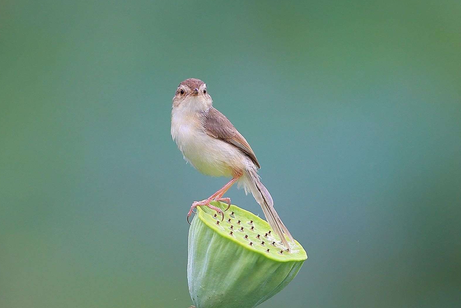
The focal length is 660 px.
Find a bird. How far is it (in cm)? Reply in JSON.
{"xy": [218, 151], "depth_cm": 47.5}
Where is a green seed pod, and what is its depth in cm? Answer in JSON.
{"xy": [236, 262], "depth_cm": 35.2}
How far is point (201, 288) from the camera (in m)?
0.361
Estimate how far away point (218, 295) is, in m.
0.357
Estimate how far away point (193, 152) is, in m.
0.475
